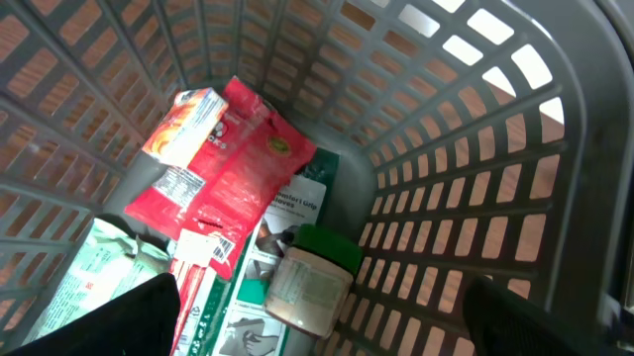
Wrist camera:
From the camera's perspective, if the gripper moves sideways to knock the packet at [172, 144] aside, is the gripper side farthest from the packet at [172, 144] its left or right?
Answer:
right
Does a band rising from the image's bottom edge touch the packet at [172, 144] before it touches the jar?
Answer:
no
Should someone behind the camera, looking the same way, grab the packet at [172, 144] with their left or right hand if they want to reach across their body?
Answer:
right
